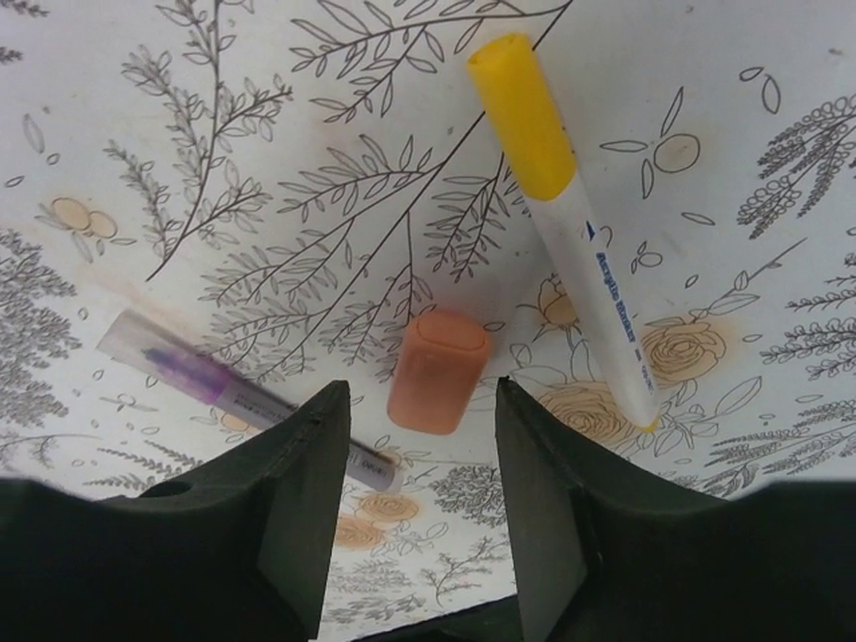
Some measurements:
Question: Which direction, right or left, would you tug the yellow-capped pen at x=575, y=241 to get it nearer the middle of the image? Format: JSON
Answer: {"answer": "left"}

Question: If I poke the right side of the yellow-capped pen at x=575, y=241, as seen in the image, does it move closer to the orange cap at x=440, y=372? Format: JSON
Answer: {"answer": "yes"}

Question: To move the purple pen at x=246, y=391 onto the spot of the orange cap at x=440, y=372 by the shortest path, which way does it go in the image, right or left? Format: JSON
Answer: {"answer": "right"}

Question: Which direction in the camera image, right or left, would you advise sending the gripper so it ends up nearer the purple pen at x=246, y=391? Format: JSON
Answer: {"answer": "left"}

